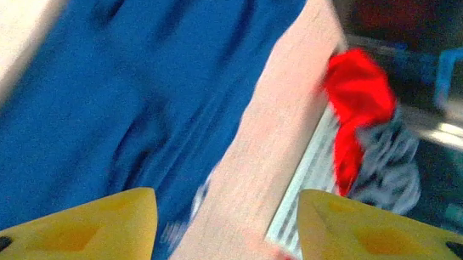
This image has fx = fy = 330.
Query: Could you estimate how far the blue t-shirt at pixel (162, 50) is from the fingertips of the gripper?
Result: 16.5 cm
